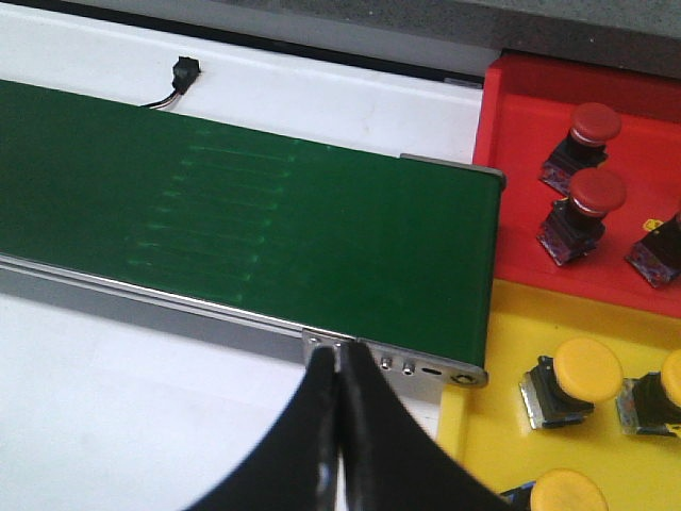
1. Answer right or left: where is the yellow tray at [485, 433] relative to the red button at [597, 188] in the photo?
left
2. If the fingertips moved straight toward the yellow button at [587, 367] and could travel 5 in, would they fall short of it?
yes
3. Considering only vertical motion in the image, which direction moves the gripper toward the yellow tray at [485, 433]?
down
4. quick one: in the image, would the yellow button at [587, 367] go down or up to get to the red button at [597, 188]?
up
